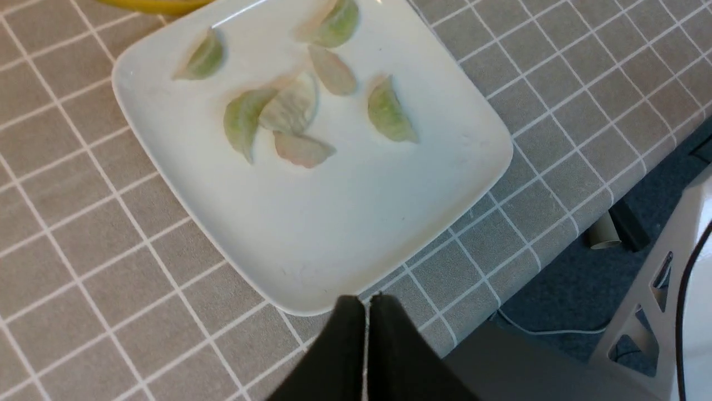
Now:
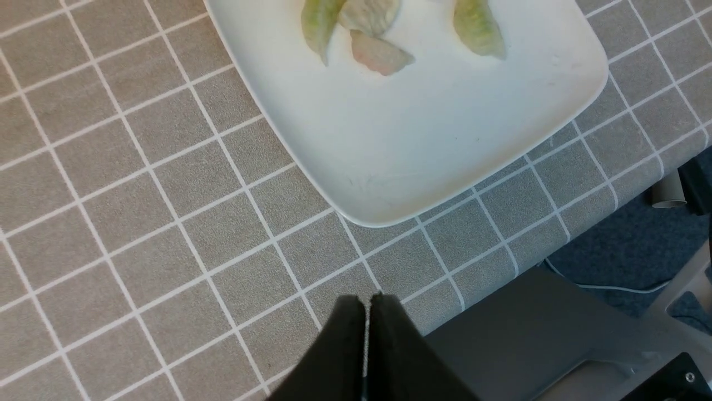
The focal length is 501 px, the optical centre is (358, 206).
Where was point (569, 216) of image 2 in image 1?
[497, 281]
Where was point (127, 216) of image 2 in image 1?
[56, 334]
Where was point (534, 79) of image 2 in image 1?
[448, 158]
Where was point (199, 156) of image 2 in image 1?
[129, 263]
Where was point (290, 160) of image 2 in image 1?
[222, 257]
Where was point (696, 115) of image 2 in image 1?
[599, 175]
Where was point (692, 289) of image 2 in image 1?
[628, 332]
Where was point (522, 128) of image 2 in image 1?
[442, 203]
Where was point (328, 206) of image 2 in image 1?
[263, 298]
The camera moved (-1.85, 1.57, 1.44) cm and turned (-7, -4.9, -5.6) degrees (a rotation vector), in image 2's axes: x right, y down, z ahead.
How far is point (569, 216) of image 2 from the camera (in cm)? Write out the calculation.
Match in image 1: (497, 281)
Lens distortion: small
With the camera's turn undone = (497, 281) rotated by (7, 4.9, 5.6) degrees = (537, 236)
Shift in x = 537 - 569 = -32 px
Pixels from centre = 537 - 358 = 179 px
Depth = (focal length * move right - pixels from centre * move ahead) / shift = (501 * (-1.85) - 179 * 1.44) / (-32) = (-926.85 - 257.76) / (-32) = -1184.61 / (-32) = 37.0 cm
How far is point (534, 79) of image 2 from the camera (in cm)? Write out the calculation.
Match in image 1: (448, 158)
Lens distortion: small
With the camera's turn undone = (448, 158) rotated by (7, 4.9, 5.6) degrees = (503, 105)
Shift in x = 503 - 534 = -31 px
Pixels from centre = 503 - 358 = 145 px
Depth = (focal length * move right - pixels from centre * move ahead) / shift = (501 * (-1.85) - 145 * 1.44) / (-31) = (-926.85 - 208.8) / (-31) = -1135.65 / (-31) = 36.6 cm
